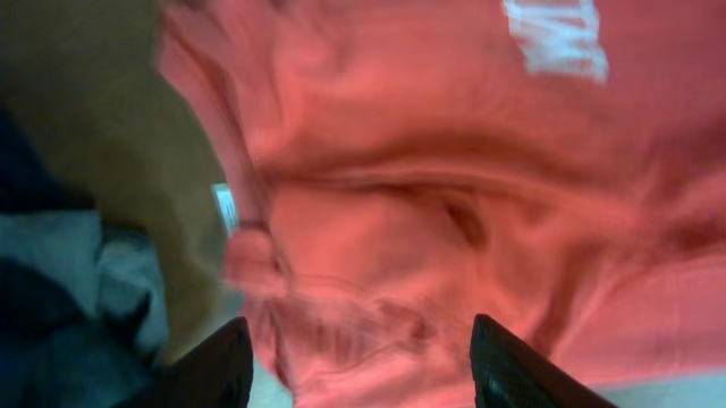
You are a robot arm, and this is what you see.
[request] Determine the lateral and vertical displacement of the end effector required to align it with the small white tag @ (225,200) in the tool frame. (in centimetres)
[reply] left: 8.7 and down: 2.7
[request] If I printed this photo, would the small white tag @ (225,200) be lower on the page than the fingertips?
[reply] no
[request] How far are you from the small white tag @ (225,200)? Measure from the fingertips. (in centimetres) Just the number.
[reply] 16.4
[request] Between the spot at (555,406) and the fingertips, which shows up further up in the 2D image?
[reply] the fingertips
